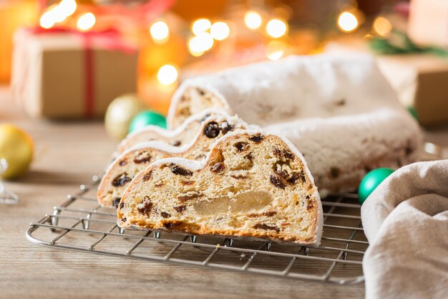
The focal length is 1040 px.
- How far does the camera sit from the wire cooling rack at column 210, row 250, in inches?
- Seen from the camera, the wire cooling rack at column 210, row 250 lies at a depth of 28.5 in.
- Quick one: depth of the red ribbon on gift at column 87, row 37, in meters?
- From where the picture was taken, the red ribbon on gift at column 87, row 37 is about 1.059 m away.
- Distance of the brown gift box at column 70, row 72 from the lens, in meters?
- The brown gift box at column 70, row 72 is at a depth of 1.040 m.
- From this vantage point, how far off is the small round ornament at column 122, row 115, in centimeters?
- The camera is separated from the small round ornament at column 122, row 115 by 95.0 cm.
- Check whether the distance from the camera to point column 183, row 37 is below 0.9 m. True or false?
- False.
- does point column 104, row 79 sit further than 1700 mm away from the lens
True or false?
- False.
